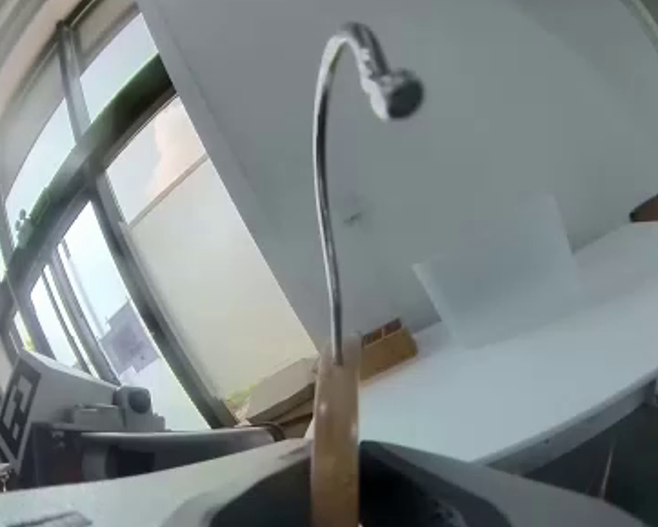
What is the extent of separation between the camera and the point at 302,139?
102.8 cm

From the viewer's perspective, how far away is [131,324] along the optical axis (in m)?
1.620

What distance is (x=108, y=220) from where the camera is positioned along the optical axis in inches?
61.66

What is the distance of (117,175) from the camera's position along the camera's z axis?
164.3cm

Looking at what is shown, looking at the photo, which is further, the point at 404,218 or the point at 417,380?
the point at 404,218

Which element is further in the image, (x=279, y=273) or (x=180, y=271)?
(x=180, y=271)

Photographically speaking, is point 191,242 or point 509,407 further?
point 191,242

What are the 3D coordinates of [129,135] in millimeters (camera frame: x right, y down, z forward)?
(-1320, -889, 1581)

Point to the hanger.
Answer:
[335, 469]

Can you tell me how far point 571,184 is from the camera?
85.3 centimetres

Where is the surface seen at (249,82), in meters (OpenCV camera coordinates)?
(-0.330, -0.759, 1.052)

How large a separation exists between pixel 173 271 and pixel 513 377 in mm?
1726

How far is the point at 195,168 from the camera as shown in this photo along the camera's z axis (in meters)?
1.497

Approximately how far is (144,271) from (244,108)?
1197 mm

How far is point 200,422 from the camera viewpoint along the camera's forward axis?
1.595 metres

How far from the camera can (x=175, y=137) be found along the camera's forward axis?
1536mm

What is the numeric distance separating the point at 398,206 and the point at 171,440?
0.984 meters

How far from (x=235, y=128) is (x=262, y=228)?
1.444 ft
